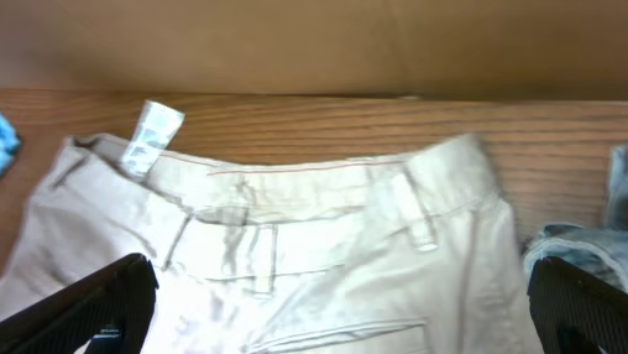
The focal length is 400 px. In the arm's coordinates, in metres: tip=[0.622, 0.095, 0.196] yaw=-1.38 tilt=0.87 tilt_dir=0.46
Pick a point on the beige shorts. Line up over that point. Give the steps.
Beige shorts: at (343, 255)
Where the gripper would land: (431, 291)
Gap right in the picture ≈ -0.062 m
Gap up in the picture ≈ 0.025 m
Picture right, in the arm's axes = (cos(yaw), sin(yaw)) = (cos(-1.38), sin(-1.38)) = (0.190, -0.982)
Picture up, in the arm's axes = (-sin(yaw), cos(yaw)) = (0.982, 0.190)
Move = gap right × picture right + gap up × picture up = -0.062 × (0.190, -0.982) + 0.025 × (0.982, 0.190) = (0.013, 0.066) m
Target = tip + move = (0.622, 0.095) + (0.013, 0.066) = (0.635, 0.161) m
Length of the move = √(0.013² + 0.066²) = 0.067 m
Lined up before the move (within 0.02 m)? 0.067 ≥ 0.02, so no
